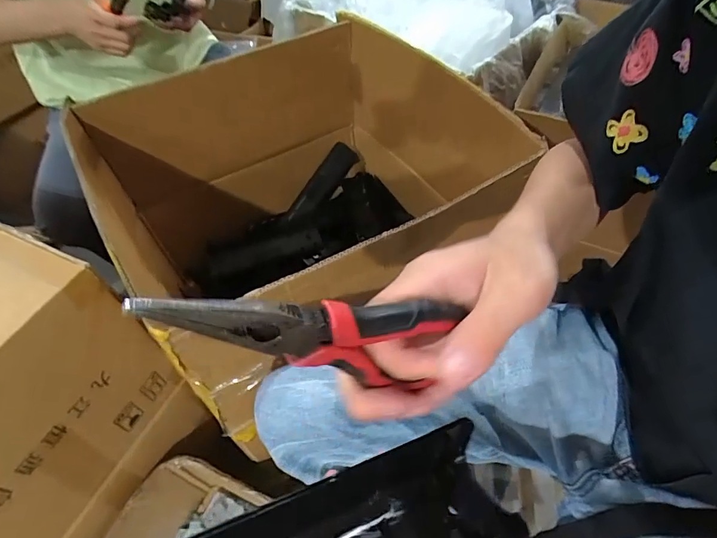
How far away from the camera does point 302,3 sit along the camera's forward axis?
1011 millimetres

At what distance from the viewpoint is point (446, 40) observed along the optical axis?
79.7cm

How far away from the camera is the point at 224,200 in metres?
1.021

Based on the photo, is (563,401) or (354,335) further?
(563,401)

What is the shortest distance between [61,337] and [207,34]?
844mm

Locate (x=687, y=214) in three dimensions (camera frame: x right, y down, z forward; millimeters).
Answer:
(195, -32, 251)

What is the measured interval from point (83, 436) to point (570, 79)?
65.2 centimetres

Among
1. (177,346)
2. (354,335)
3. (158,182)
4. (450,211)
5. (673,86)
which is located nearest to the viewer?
(354,335)

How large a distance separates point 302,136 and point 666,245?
91.0 centimetres

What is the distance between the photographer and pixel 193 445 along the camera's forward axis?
2.414 feet

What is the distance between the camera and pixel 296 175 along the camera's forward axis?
3.538 feet

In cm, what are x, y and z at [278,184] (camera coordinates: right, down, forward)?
(-18.9, -20.3, 107.1)

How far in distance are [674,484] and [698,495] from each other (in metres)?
0.016

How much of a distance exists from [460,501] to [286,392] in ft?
0.759

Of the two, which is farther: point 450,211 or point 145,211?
point 145,211

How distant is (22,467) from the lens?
49.7 cm

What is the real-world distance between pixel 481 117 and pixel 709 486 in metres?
0.537

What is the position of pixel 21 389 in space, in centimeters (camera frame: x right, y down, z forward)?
(-33.9, 12.1, 47.3)

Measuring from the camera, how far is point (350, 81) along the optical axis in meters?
0.974

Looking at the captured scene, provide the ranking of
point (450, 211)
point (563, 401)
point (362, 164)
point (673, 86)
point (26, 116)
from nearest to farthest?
point (673, 86) → point (563, 401) → point (450, 211) → point (362, 164) → point (26, 116)

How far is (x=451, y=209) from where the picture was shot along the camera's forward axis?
1.706 feet

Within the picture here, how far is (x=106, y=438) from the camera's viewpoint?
593 mm

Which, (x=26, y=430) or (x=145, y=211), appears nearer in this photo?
(x=26, y=430)
